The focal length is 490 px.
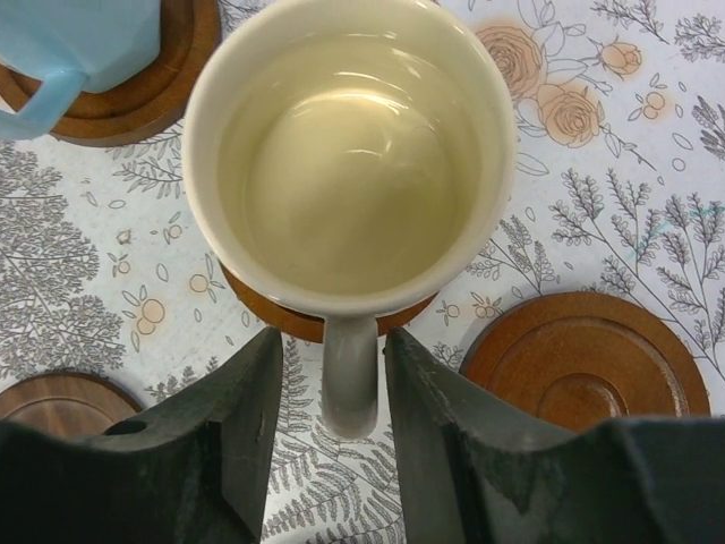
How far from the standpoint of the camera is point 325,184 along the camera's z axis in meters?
0.142

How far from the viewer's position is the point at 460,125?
0.435 ft

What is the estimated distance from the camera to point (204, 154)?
12.6cm

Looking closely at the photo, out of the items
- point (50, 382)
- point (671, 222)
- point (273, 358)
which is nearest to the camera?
point (273, 358)

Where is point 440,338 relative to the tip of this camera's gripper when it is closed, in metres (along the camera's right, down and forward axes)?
(0.044, 0.010, 0.074)

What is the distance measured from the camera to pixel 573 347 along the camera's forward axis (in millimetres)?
218

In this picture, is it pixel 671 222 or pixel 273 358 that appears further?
pixel 671 222

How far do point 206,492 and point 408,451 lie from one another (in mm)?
50

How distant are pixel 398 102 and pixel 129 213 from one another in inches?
5.63

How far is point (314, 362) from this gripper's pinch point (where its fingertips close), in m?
0.074

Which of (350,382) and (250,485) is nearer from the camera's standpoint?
(250,485)

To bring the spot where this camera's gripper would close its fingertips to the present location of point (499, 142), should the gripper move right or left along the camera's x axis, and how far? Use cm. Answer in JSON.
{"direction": "right", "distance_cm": 4.2}

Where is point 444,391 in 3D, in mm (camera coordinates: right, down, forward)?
(15, 23, 93)

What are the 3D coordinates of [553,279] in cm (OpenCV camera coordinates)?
(8.7, 0.3, 22.8)

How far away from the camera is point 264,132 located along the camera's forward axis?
0.141 m

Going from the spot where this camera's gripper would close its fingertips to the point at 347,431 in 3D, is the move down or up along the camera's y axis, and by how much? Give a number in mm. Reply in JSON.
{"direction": "down", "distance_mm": 22}

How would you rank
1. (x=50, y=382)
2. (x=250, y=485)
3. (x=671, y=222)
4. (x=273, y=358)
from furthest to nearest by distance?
1. (x=671, y=222)
2. (x=50, y=382)
3. (x=273, y=358)
4. (x=250, y=485)

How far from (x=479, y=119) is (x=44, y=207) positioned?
20.0 cm

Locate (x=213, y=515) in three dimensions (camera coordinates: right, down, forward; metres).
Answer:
(-0.021, 0.034, 0.067)

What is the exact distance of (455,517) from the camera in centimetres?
6.2

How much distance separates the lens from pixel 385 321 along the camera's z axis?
0.692 ft

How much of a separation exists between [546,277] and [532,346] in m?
0.034

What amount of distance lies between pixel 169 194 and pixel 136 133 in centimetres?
3.0

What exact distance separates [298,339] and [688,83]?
22.1cm

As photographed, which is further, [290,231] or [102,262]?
[102,262]

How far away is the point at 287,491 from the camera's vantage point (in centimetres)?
21.3

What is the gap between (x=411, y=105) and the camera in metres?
0.141
